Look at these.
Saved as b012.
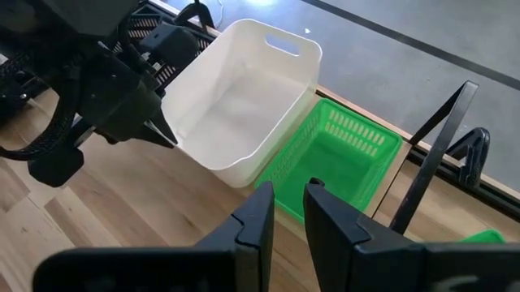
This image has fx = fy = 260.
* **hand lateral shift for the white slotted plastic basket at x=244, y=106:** left: 4.4cm
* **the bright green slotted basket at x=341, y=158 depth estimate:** 39.2cm
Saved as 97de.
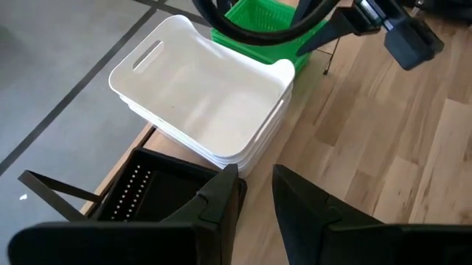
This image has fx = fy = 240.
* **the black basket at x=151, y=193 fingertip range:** 28.2cm
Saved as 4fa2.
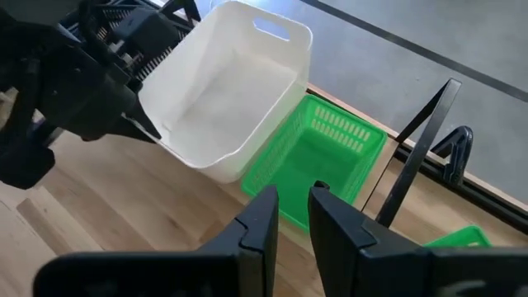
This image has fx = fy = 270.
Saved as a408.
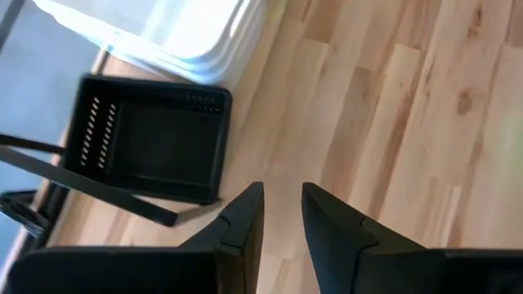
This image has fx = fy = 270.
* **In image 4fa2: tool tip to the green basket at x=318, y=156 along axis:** 27.0cm
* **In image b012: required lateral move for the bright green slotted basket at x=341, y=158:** right
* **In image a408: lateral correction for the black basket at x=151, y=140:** left
